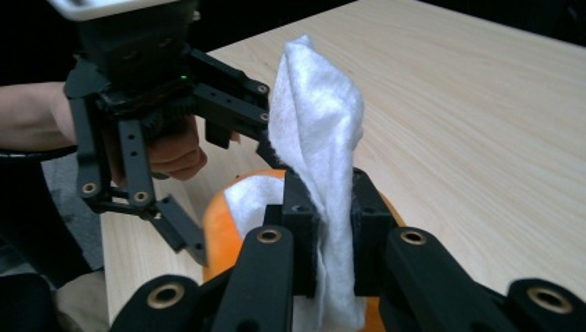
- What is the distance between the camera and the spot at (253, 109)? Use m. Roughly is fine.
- 0.18m
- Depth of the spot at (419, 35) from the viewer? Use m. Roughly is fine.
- 0.47m
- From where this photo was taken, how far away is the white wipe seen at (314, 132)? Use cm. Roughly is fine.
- 9cm
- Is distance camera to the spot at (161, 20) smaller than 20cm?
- yes
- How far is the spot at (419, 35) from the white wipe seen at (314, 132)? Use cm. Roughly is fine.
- 47cm
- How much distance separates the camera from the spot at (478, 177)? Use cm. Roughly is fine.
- 26cm
